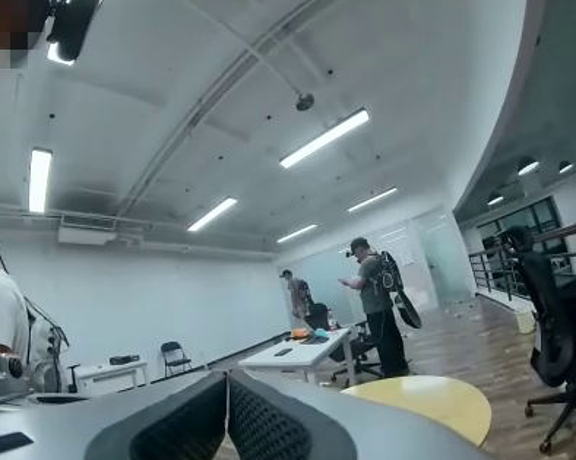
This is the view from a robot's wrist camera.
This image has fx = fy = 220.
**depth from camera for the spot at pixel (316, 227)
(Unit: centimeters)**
724.2

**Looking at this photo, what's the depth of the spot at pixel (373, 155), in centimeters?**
519.4

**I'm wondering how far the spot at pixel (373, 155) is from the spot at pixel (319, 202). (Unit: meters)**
2.115

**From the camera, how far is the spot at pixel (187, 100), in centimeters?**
226.3

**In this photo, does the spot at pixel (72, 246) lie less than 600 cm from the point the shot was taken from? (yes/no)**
Yes

